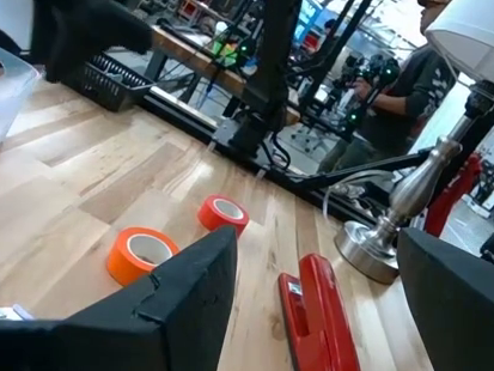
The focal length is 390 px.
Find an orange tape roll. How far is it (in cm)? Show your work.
Location: (144, 247)
Endpoints: (108, 271), (162, 233)
Span in pixels = sqrt((162 - 108)^2 + (271 - 233)^2) = 66 px
Actual span ≈ 5.9 cm
Depth = focal length * actual span / span in pixels = 390 * 5.9 / 66 = 34.9 cm
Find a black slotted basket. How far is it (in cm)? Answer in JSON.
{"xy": [104, 81], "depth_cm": 62.2}
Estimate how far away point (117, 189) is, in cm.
46.0
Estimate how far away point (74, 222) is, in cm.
37.0
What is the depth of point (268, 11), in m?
0.61
